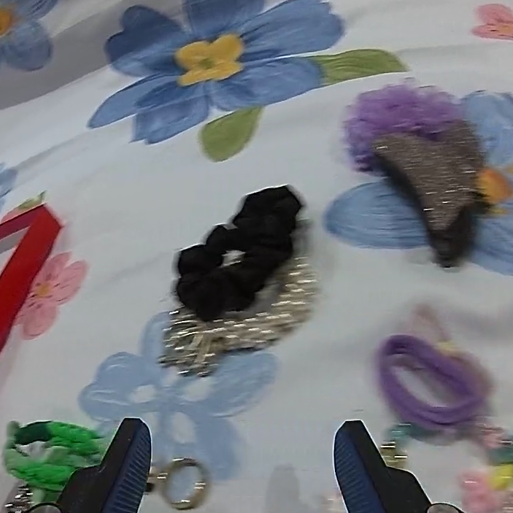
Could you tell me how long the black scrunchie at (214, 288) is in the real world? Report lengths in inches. About 3.2 inches
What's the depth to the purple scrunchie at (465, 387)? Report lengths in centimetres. About 15.0 centimetres
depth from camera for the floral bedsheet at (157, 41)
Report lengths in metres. About 0.454 metres
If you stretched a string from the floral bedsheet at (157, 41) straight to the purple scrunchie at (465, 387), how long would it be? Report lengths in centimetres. About 49.5 centimetres
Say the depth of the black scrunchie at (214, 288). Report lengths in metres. About 0.219 metres
